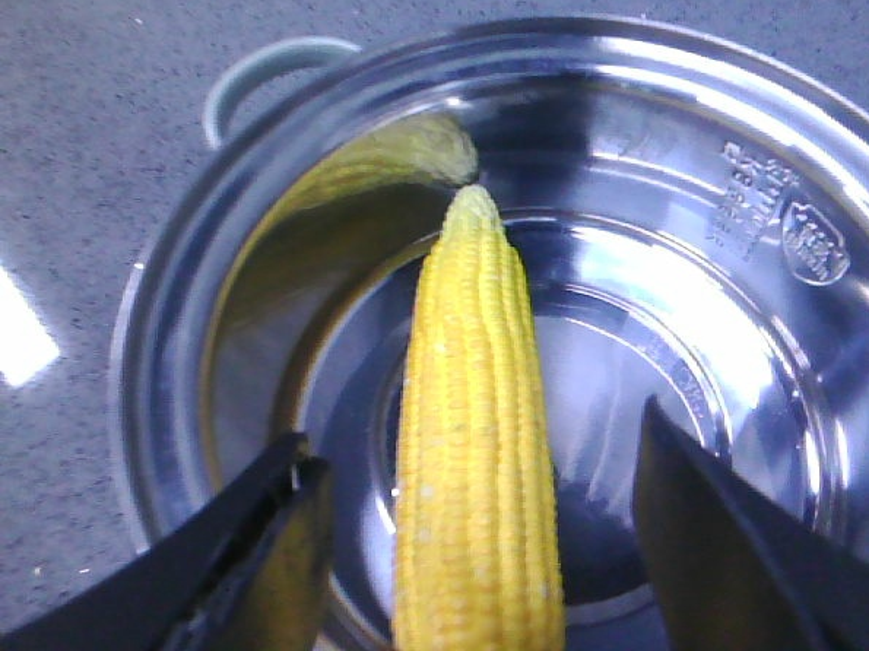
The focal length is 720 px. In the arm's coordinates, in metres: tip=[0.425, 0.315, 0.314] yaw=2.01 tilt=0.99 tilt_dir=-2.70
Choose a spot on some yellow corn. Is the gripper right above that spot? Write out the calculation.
Yellow corn: pixel (478, 577)
Where the gripper would land: (485, 605)
Gap right in the image: about -0.002 m
Gap up in the image: about 0.007 m
Image right, in the arm's axes = (cos(yaw), sin(yaw)) = (cos(2.01), sin(2.01)) = (-0.425, 0.905)
Image up, in the arm's axes = (-sin(yaw), cos(yaw)) = (-0.905, -0.425)
Move = gap right * image right + gap up * image up = -0.002 * (-0.425, 0.905) + 0.007 * (-0.905, -0.425) = (-0.005, -0.005) m
Target = tip + move = (0.425, 0.315) + (-0.005, -0.005) = (0.420, 0.310) m
Distance to move = sqrt((-0.005)^2 + (-0.005)^2) = 0.007 m
Lined up (within 0.02 m)? 0.007 < 0.02, so yes
